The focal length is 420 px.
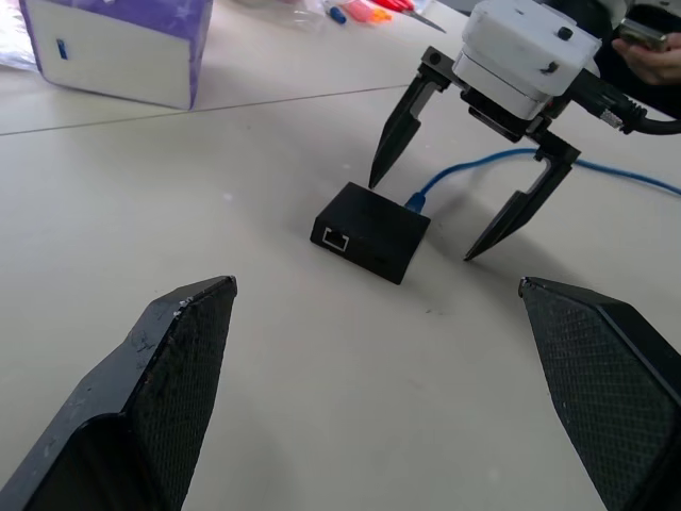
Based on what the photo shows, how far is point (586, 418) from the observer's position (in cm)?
7.4

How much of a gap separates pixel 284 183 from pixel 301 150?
0.129ft

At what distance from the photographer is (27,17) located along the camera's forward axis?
0.224m

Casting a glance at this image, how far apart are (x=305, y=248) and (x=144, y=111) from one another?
140mm

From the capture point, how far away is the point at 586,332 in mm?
74

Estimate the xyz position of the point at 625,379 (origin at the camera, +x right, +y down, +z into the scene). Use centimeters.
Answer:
(4.5, 1.9, 6.5)

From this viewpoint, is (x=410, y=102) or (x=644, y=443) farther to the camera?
(x=410, y=102)

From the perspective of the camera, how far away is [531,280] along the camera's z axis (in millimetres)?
101

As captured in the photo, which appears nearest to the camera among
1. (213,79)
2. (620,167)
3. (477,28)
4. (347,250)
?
(477,28)

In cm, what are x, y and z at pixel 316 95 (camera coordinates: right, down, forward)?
(-1.8, -12.9, 33.4)

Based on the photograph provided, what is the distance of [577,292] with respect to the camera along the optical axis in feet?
0.274

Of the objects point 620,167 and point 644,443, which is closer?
point 644,443

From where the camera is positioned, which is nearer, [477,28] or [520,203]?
[477,28]

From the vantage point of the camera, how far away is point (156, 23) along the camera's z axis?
237mm

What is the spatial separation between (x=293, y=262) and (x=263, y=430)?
0.296ft

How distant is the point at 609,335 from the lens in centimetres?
6.9

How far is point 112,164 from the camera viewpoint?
0.217m

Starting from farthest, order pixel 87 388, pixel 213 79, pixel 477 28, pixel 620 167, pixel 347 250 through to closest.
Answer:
pixel 620 167, pixel 213 79, pixel 347 250, pixel 477 28, pixel 87 388

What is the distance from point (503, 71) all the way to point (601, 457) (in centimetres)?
14.6

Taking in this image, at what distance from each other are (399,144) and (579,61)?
0.102 metres

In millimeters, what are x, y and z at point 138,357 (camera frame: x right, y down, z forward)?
(-30, 15, 63)

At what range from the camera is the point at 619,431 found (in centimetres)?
6.6
